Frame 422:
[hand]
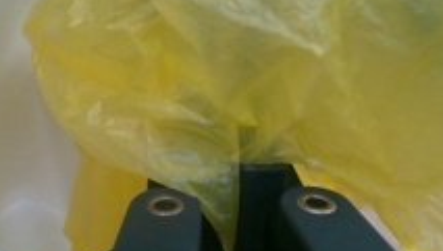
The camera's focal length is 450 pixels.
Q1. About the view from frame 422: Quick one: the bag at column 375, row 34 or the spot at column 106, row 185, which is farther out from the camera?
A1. The spot at column 106, row 185

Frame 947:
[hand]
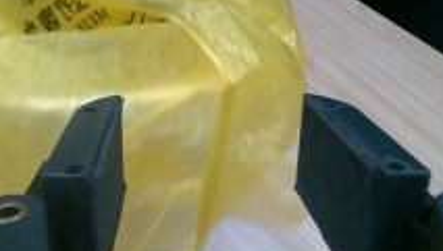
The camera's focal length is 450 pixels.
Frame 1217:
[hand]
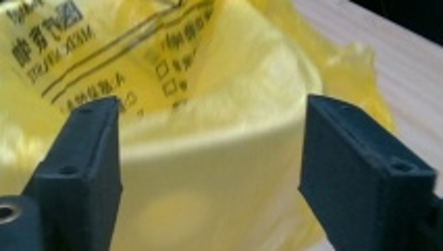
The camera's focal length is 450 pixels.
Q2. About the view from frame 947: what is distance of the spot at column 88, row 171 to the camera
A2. Approx. 2.7 in

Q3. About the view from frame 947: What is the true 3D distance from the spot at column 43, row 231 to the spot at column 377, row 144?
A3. Approx. 2.2 in

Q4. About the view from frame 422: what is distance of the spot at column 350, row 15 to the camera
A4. Approx. 3.7 in

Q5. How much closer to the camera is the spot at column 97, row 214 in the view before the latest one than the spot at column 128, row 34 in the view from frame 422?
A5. 1.0 in

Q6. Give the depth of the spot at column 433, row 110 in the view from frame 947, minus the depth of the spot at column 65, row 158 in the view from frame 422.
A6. 7.8 in

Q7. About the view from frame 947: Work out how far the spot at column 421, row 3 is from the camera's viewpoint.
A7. Approx. 59.9 in

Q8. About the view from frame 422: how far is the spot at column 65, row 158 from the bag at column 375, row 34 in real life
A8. Approx. 8.1 in

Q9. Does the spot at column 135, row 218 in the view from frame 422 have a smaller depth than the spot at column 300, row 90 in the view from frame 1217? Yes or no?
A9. Yes

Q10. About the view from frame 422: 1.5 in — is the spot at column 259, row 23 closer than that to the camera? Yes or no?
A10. No

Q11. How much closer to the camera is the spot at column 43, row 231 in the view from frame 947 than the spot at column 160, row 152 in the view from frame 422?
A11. 1.1 in

